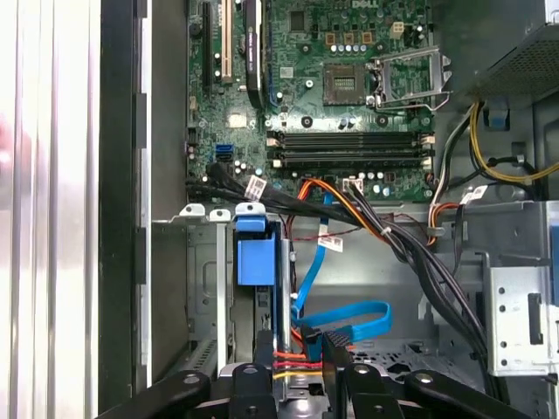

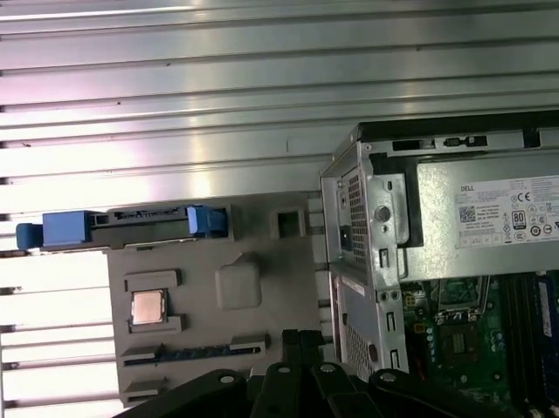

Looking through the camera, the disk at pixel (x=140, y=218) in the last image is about 222 mm away.
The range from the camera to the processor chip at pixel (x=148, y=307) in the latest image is 355 mm.
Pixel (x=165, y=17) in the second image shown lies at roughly 389 mm from the camera.
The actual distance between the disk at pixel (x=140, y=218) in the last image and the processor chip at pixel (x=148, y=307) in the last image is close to 170 mm.
